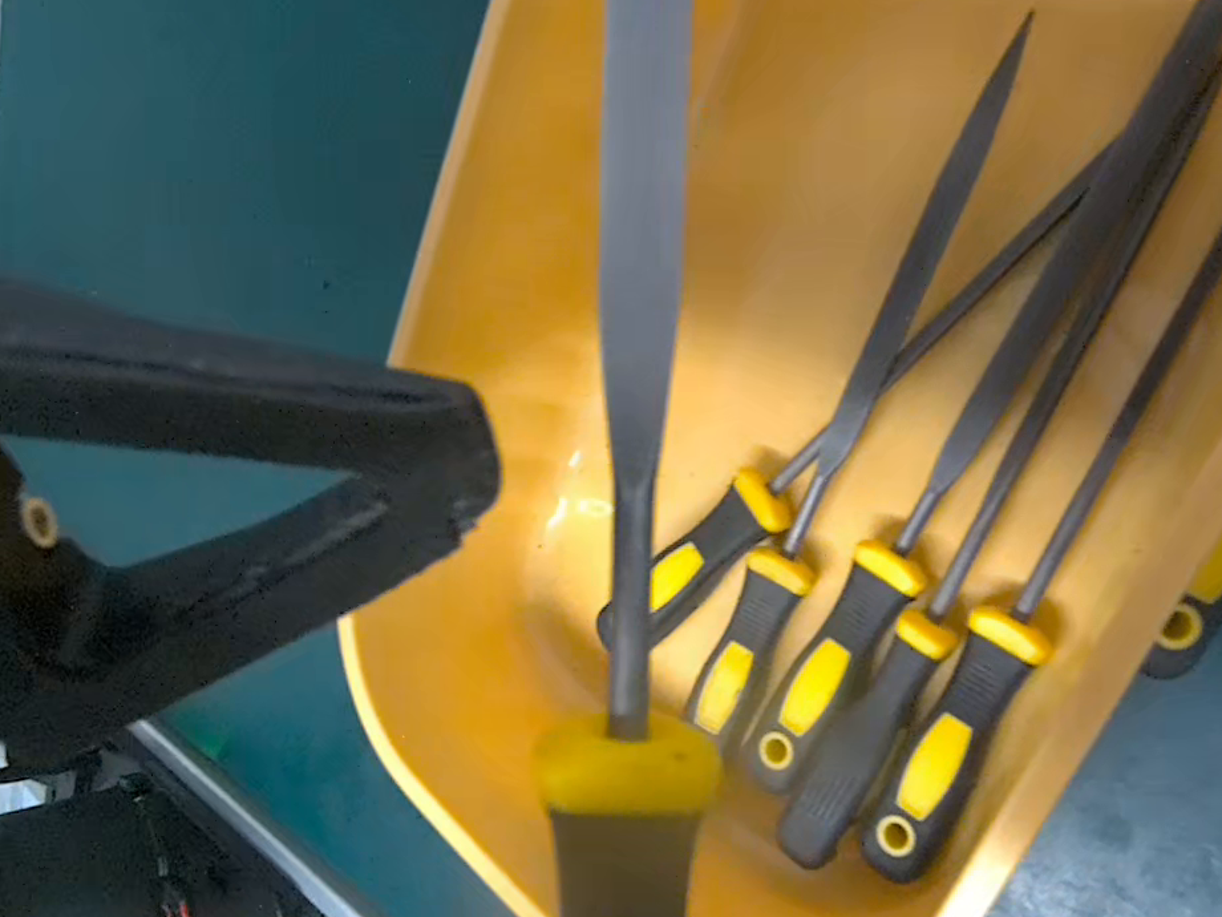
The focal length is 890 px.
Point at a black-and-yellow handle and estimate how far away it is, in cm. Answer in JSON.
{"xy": [883, 582], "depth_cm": 20.8}
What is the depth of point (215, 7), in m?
0.36
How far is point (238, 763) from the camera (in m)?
0.37
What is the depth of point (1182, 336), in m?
0.18
